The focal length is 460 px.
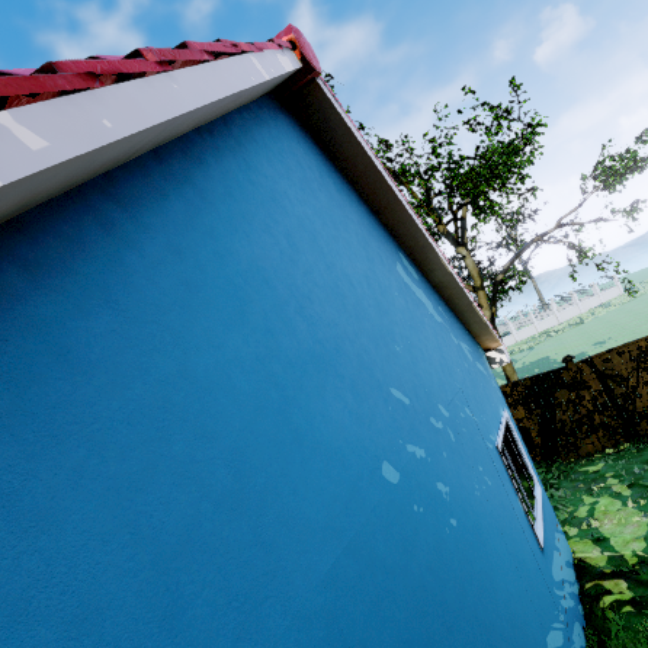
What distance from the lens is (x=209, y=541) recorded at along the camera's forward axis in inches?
54.0

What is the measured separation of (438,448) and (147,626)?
2.99 m

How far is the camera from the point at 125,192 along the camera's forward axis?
5.70ft

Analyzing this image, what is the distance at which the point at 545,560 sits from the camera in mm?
5631

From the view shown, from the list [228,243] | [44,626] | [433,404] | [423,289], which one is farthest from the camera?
[423,289]

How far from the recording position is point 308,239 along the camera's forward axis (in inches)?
124

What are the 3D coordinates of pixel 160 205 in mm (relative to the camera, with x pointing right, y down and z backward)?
(-661, -469, -1890)

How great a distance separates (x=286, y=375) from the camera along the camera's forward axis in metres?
2.18

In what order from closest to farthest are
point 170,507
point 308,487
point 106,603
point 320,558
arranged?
point 106,603 → point 170,507 → point 320,558 → point 308,487

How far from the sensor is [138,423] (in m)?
1.34

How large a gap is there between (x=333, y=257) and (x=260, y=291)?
4.03 feet

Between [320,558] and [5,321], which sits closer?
[5,321]

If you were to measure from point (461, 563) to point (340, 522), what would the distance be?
159 centimetres

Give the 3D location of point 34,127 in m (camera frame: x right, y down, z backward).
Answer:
(-0.67, -0.45, -1.08)

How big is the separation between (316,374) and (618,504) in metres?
9.30

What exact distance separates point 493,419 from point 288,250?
186 inches

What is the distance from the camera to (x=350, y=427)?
2529 mm

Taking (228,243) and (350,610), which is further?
(228,243)

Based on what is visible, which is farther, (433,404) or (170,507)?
(433,404)

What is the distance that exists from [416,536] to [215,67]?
267cm

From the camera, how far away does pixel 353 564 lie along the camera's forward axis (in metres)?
2.00

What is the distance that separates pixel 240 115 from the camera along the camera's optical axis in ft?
9.90

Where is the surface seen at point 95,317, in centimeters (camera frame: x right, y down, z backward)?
(-69, -2, -137)
